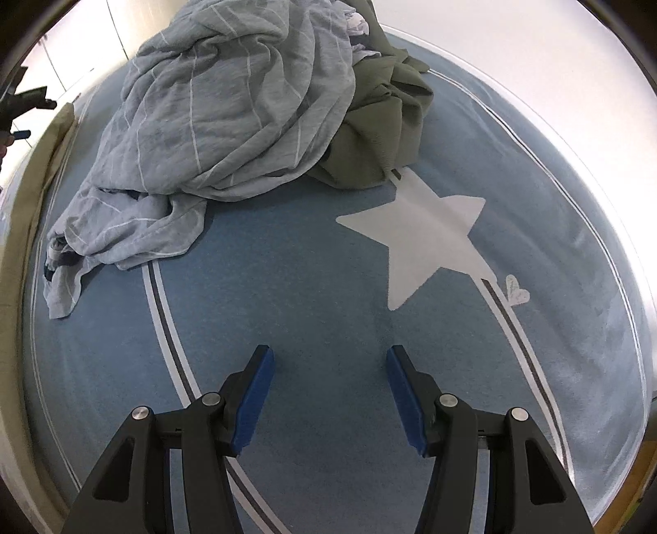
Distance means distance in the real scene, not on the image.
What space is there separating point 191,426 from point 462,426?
0.087 metres

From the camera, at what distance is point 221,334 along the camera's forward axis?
0.444 feet

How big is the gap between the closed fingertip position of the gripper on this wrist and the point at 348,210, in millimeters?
93

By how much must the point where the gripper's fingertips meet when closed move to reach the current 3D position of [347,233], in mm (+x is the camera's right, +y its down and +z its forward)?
(11, -69, 27)

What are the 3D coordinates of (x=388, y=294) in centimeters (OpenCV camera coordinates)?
(3.5, 0.5, 14.2)

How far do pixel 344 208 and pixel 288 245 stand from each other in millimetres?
45

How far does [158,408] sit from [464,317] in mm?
197

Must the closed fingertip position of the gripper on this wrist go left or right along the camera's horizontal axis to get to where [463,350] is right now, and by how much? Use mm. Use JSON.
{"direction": "right", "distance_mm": 77}

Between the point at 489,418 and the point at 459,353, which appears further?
the point at 459,353

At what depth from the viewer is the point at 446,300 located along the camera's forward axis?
140mm

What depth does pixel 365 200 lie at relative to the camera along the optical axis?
0.166 m

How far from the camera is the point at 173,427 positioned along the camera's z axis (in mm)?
66

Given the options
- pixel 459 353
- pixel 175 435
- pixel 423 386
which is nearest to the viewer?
pixel 175 435

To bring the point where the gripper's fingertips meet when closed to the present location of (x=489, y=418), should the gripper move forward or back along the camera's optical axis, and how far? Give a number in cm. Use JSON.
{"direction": "back", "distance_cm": 6.1}

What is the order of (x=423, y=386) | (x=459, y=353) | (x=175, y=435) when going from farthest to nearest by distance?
1. (x=459, y=353)
2. (x=423, y=386)
3. (x=175, y=435)

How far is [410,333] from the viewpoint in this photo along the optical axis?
133 millimetres

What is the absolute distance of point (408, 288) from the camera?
14.3 cm

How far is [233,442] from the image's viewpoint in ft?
0.209

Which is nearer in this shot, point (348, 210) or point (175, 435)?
point (175, 435)

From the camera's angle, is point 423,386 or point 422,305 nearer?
point 423,386

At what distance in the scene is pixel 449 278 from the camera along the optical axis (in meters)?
0.145

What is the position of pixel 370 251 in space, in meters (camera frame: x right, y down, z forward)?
(0.026, -0.021, 0.152)

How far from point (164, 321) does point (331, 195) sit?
0.141 m

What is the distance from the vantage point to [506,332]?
131mm

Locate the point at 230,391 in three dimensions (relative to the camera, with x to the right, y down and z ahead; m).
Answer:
(-0.036, 0.039, 0.084)

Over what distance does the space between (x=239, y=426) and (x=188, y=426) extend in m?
0.017

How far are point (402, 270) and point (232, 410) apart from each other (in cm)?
11.8
